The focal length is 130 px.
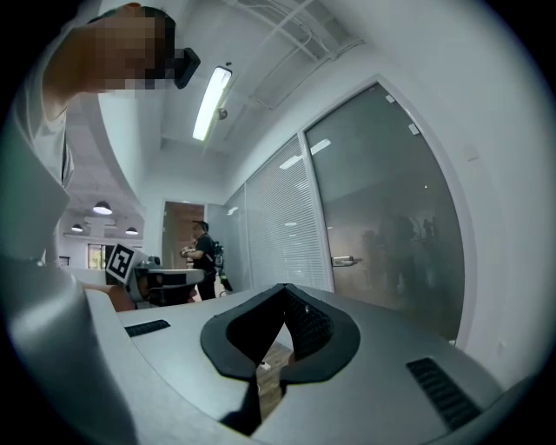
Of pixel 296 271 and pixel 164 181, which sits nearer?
pixel 296 271

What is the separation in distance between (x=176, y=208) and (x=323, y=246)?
9.477 feet

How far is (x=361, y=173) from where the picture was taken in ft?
2.608

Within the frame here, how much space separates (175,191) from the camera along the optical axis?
2.313m

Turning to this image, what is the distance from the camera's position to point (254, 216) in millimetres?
1771

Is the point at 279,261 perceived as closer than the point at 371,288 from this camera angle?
No

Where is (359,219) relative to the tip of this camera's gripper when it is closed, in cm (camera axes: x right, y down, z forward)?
(53.2, -6.1, 69.6)

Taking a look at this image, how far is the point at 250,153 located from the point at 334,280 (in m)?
2.125

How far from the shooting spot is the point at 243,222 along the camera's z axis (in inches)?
79.83

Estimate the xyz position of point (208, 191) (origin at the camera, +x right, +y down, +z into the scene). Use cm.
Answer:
(-166.8, -66.6, 274.0)

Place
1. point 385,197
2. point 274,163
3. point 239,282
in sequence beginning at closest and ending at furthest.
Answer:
point 385,197
point 274,163
point 239,282

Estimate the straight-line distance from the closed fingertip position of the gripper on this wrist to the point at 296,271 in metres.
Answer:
1.145

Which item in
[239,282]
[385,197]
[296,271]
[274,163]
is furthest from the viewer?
[239,282]

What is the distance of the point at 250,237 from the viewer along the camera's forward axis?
183.7 cm

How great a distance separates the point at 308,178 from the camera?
1.097m

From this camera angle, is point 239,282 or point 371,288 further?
point 239,282

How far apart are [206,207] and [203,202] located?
0.382 ft

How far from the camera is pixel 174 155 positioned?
2365 mm

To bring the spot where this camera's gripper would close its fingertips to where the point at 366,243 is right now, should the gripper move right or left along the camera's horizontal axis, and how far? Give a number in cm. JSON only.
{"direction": "right", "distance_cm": 55.8}

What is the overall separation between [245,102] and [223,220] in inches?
90.57

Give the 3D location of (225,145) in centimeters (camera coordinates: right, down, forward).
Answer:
(-134.3, -182.1, 278.4)

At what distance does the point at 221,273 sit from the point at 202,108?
2.353 m

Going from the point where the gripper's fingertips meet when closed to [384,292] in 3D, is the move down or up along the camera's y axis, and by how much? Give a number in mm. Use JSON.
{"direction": "down", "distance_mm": 392}

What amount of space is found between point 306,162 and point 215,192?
2.445 meters

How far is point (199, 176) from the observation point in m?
2.663

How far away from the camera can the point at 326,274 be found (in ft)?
3.007

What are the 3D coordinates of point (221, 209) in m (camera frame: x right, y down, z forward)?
(-1.349, -0.268, 2.844)
